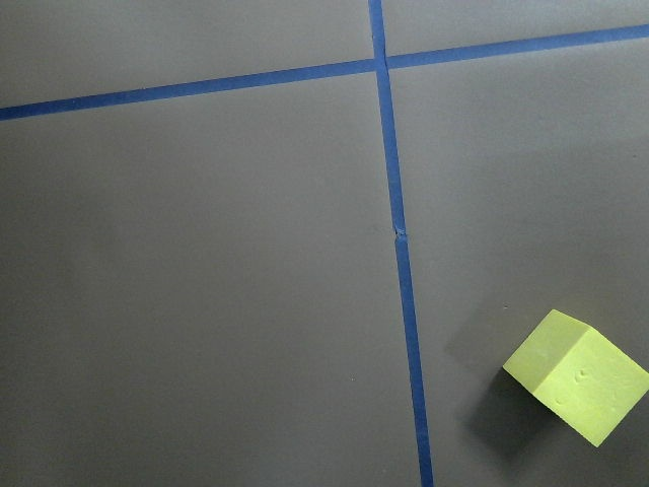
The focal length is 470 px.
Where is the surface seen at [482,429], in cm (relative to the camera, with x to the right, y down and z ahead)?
(12.9, 15.0, 38.6)

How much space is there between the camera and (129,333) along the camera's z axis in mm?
392

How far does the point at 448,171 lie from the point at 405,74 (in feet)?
0.28

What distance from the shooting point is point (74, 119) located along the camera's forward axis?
1.260 ft

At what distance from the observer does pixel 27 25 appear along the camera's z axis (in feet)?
1.25

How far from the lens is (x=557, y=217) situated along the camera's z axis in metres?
0.38

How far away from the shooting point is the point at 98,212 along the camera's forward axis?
0.39 meters

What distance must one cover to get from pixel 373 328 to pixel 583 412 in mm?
157

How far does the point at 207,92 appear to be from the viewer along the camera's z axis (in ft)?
1.25

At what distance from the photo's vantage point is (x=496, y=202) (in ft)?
1.24

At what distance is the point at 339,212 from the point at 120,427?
10.13 inches

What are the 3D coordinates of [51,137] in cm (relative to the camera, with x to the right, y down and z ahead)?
(-22.4, -8.9, 38.5)

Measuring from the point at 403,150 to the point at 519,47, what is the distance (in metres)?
0.12

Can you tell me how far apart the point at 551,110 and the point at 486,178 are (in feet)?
0.24

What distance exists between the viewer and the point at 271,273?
0.39m

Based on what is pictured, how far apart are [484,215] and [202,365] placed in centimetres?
26.1

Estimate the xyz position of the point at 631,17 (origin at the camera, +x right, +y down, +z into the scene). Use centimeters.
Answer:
(24.0, -17.9, 36.6)

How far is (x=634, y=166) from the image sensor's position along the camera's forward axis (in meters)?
0.37
